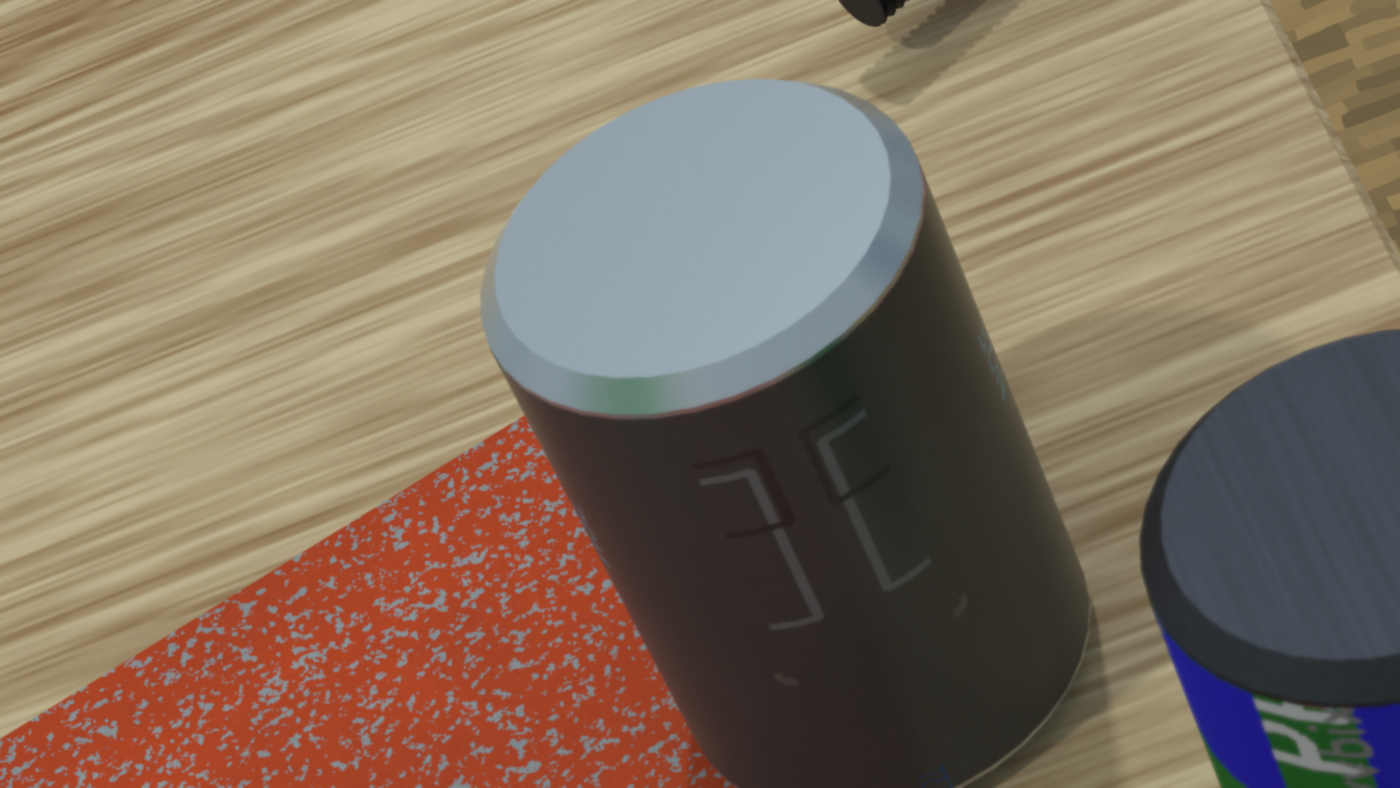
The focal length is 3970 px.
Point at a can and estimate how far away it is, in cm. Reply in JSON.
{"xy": [790, 438], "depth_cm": 60.8}
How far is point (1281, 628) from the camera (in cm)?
51.2
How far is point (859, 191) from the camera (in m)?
0.62
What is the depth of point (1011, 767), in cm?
67.3
